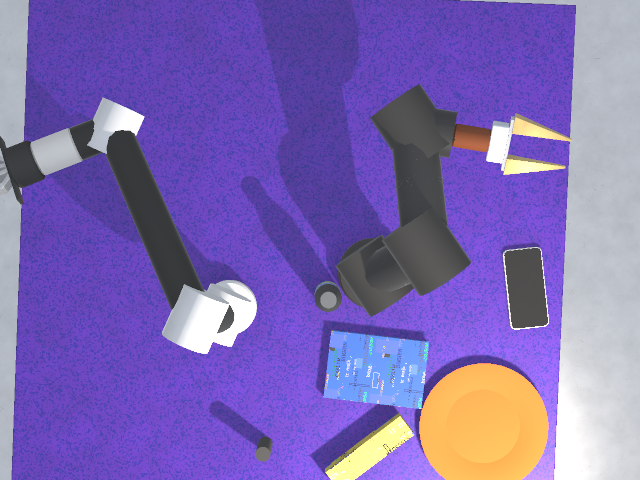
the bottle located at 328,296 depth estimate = 1.76 meters
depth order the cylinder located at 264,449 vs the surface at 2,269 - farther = the surface at 2,269
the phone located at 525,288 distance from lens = 1.91 meters
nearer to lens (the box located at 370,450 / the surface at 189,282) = the surface at 189,282
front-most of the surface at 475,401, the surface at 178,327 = the surface at 178,327
